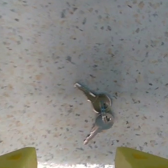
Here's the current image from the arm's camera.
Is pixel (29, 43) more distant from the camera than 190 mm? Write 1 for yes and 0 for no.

0

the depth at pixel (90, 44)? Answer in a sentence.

The distance between the camera and pixel (90, 44) comes out to 137 mm.

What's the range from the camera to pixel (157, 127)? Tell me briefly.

Pixel (157, 127) appears at a camera distance of 139 mm.

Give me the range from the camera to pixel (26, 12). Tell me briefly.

The camera sees pixel (26, 12) at a depth of 138 mm.

